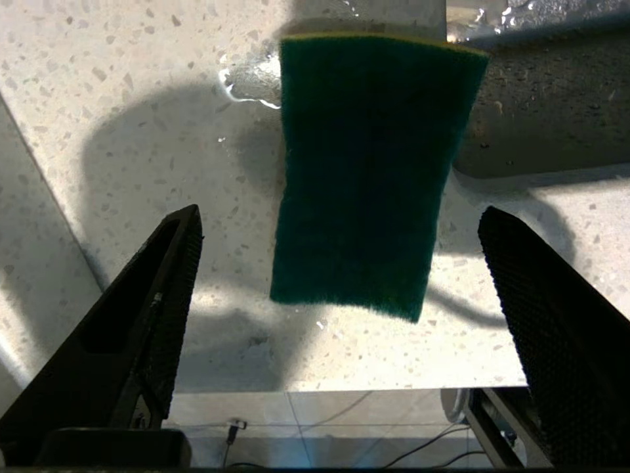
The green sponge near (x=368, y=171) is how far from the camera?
14.0 centimetres
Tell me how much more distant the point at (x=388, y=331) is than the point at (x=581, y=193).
4.1 centimetres
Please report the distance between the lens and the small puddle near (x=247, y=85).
14.1 centimetres
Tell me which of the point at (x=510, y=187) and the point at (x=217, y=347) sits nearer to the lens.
the point at (x=510, y=187)
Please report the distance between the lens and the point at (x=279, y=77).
13.9 centimetres
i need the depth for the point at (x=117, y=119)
15.2 centimetres
